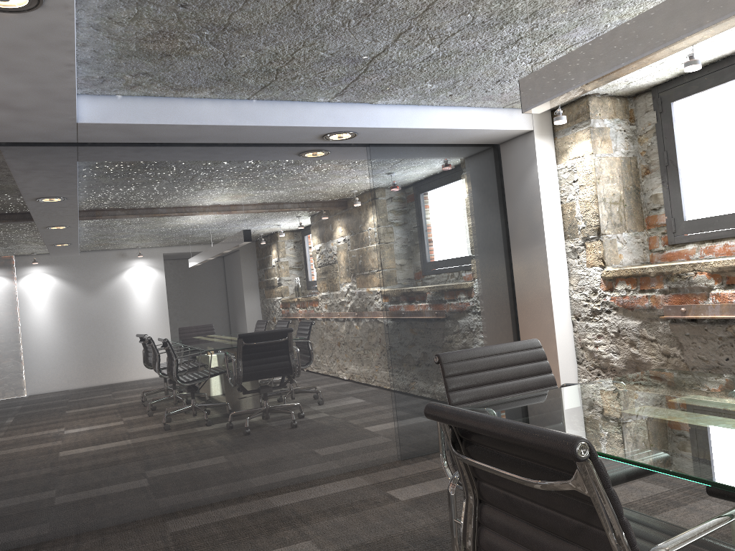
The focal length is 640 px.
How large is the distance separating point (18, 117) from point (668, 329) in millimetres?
3397

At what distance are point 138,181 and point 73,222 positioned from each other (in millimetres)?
396

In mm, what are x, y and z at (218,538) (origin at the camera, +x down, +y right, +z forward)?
(1238, -701, 2995)

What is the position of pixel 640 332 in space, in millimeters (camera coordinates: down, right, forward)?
(326, 1560, 3637)

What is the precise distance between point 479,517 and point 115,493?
2.56 meters

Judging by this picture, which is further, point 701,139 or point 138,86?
point 701,139

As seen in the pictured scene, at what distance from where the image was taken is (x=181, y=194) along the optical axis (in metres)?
3.57

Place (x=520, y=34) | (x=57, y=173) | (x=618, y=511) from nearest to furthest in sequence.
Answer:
(x=618, y=511), (x=520, y=34), (x=57, y=173)

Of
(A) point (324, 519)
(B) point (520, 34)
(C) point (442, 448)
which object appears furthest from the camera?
(A) point (324, 519)

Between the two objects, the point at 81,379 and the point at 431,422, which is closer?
the point at 81,379

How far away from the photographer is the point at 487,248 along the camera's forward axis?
4364 millimetres

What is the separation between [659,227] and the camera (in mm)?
3936

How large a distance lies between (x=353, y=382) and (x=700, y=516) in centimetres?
197

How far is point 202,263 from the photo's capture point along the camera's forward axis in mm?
3594

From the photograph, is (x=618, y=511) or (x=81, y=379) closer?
(x=618, y=511)

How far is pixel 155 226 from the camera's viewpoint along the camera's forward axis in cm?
350

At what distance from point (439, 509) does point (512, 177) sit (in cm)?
229

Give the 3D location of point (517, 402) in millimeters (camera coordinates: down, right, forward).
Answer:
(387, 457, 1943)

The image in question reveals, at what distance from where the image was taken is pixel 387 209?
4.07 m

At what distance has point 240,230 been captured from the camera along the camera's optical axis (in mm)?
3696

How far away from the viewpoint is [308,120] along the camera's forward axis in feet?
11.4

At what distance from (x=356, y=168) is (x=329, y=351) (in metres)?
1.16

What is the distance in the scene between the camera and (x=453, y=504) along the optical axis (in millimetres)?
1458
